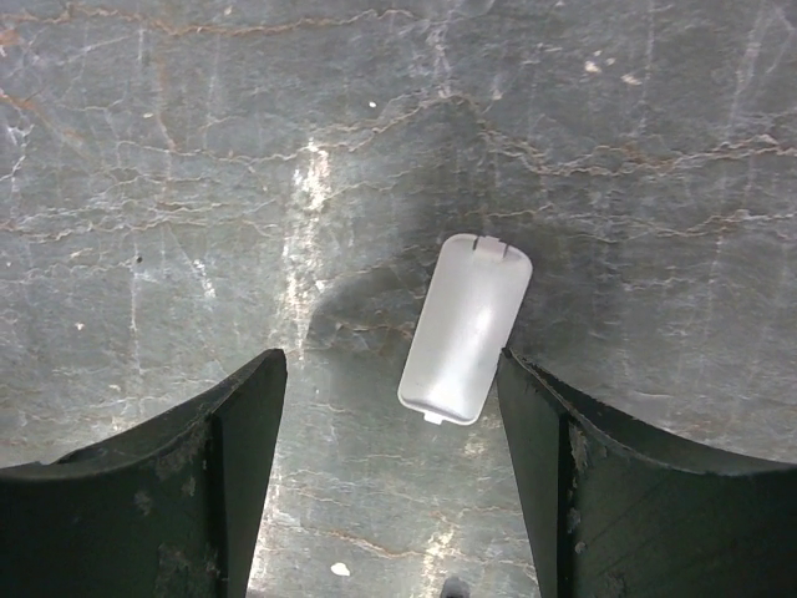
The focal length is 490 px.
Q: Work out how far the small white plastic cover is from the camera's viewpoint. No need to be exact.
A: 6 inches
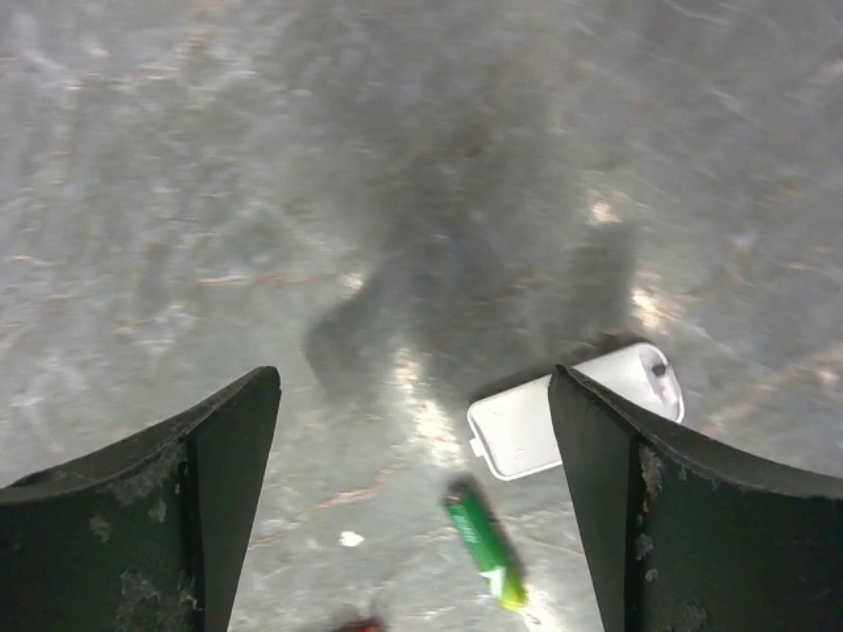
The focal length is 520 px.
Q: Work out how far the green battery is from the camera's viewpoint. No need to be exact.
A: 6 inches
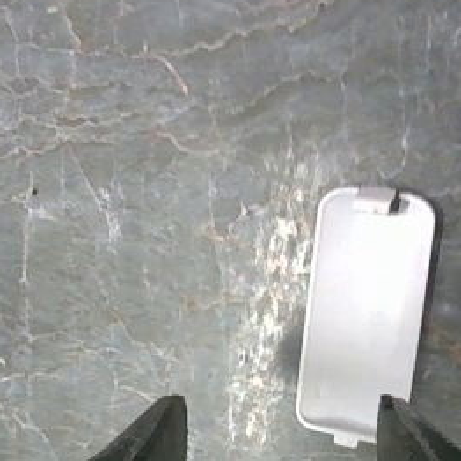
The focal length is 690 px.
Q: Work out how far the small white plastic cover is from the camera's viewpoint. No need to be exact.
A: 6 inches
